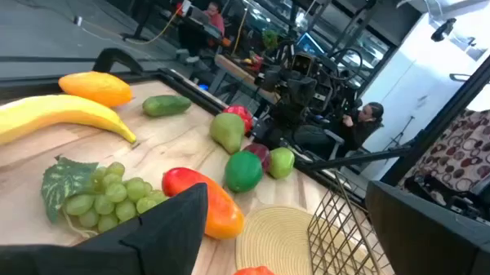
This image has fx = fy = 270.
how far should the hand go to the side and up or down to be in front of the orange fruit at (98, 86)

In its own frame, the gripper should go toward the orange fruit at (98, 86) by 10.8 inches to the left and 0.2 inches up.

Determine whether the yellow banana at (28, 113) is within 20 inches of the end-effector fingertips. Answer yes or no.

yes

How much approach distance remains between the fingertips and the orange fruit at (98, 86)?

In the gripper's forward direction, the gap from the tips to the orange fruit at (98, 86) measures 12.9 inches.

